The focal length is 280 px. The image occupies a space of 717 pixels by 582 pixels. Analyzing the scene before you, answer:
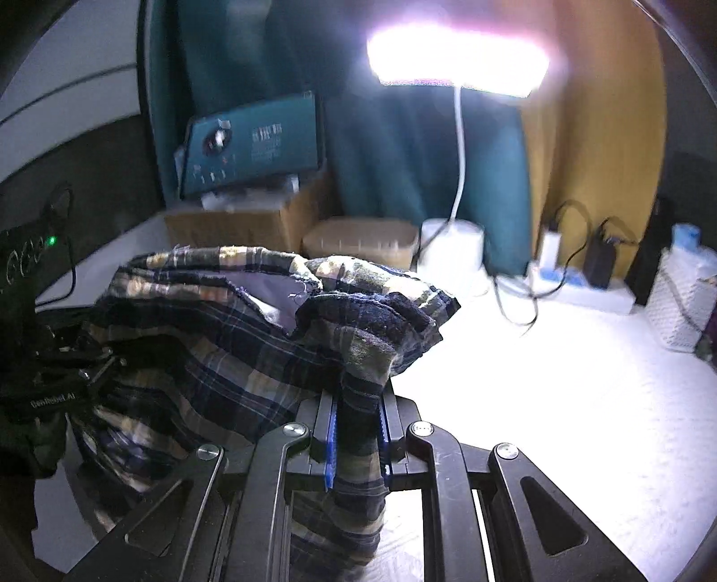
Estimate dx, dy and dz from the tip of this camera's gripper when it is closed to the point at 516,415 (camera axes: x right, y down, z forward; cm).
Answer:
(13.6, 5.6, 6.4)

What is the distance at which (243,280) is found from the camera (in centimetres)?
12.9

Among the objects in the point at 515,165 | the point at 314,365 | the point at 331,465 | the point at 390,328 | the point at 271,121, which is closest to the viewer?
the point at 331,465

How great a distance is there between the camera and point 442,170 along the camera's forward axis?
1.106 ft

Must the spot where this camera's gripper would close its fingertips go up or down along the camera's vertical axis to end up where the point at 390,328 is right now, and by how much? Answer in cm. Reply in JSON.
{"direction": "up", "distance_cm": 3.0}

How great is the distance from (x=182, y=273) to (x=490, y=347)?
0.28 metres

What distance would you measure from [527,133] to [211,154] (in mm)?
454

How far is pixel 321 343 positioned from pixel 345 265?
0.114 ft

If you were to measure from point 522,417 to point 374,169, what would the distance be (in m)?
0.38

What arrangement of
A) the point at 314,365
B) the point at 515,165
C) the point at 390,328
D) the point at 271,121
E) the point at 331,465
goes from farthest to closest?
1. the point at 271,121
2. the point at 515,165
3. the point at 314,365
4. the point at 390,328
5. the point at 331,465

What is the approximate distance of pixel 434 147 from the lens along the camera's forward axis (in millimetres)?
316

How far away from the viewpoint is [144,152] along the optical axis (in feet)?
1.25

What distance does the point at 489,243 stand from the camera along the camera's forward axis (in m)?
0.36

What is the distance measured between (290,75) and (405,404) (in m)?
0.53

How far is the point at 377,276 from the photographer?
107 mm

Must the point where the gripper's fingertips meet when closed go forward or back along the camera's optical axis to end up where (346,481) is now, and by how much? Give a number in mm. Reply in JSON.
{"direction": "back", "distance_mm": 43}

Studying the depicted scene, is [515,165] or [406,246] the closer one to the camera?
[515,165]

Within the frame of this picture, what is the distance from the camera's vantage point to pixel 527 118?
7.89 inches

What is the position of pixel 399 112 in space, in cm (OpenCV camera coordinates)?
(5.8, -26.6, 30.1)

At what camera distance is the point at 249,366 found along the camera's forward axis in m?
0.12

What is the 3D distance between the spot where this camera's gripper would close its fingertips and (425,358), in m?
0.15

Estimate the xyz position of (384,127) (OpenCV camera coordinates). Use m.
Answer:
(0.040, -0.252, 0.324)

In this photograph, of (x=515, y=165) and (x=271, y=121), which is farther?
(x=271, y=121)

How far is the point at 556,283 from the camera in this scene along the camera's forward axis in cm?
30.7

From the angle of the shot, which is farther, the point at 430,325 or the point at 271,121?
the point at 271,121

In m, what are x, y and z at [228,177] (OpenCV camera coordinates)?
(-0.196, -0.201, 0.355)

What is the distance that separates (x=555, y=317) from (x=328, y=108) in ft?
1.49
